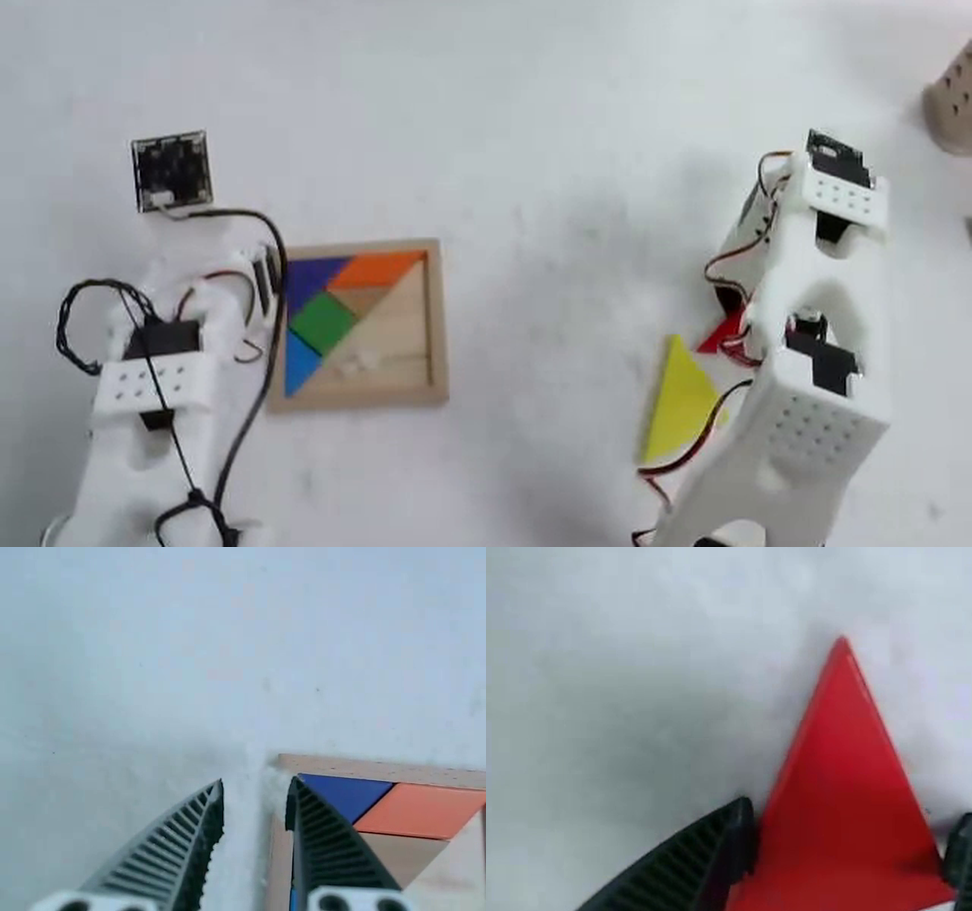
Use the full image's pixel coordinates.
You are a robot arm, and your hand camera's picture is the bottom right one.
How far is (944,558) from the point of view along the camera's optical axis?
9.4 centimetres

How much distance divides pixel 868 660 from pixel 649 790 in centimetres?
6.2

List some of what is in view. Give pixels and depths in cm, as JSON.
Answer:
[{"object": "red triangle", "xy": [848, 796], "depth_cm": 11.8}]

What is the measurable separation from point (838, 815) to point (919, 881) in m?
0.03

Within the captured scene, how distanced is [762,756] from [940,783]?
1.70 inches

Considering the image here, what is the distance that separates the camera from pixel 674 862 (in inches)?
4.11

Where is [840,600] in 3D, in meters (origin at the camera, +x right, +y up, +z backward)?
(0.022, 0.025, -0.101)

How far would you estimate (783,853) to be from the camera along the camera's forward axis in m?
0.12

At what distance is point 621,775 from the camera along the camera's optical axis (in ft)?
0.42

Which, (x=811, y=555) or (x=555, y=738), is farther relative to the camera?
(x=555, y=738)

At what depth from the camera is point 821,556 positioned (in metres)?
0.10

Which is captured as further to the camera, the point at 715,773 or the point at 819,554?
the point at 715,773

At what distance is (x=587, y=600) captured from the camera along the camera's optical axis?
0.11m

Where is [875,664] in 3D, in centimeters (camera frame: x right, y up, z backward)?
(3.1, 1.3, -10.7)

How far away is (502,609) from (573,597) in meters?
0.01

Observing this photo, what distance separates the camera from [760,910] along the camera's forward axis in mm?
134

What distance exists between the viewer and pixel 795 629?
0.343 feet
